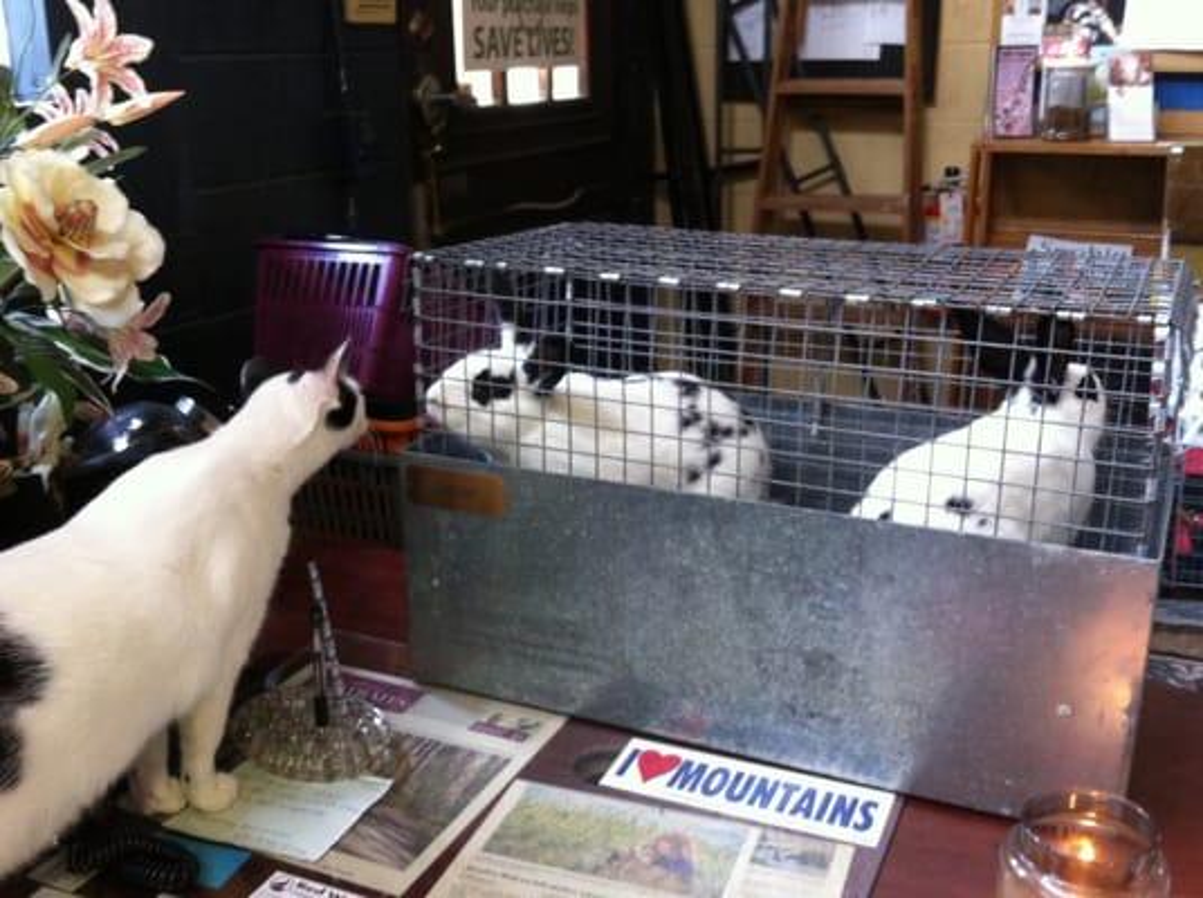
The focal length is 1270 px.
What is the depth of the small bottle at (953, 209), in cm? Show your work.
Edges: (951, 165), (951, 243)
Actual size ≈ 18.4 cm
Size in the image = 243 − 165 = 78 px
Distance = focal length × actual size ÷ size in the image = 1270 × 18.4 ÷ 78 = 299.6 cm
